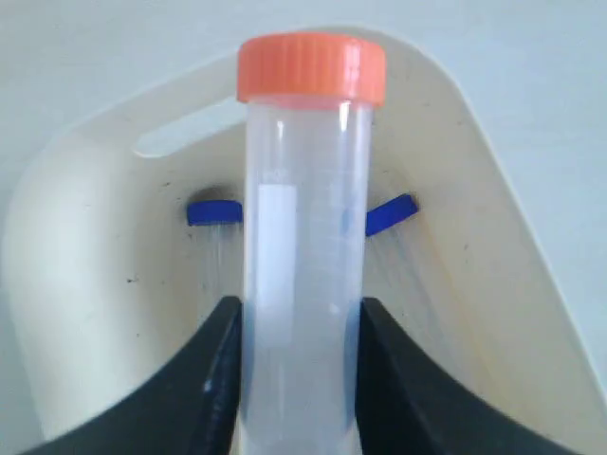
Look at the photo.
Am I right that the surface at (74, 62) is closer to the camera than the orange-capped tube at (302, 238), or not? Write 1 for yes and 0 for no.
0

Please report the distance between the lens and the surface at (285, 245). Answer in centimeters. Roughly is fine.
around 9 centimeters

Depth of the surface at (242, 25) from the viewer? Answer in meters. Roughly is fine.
around 0.33 meters

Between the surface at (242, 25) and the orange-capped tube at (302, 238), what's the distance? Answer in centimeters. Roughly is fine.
around 28 centimeters

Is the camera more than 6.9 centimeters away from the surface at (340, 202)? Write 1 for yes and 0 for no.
1

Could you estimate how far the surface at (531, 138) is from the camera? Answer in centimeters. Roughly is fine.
around 29 centimeters

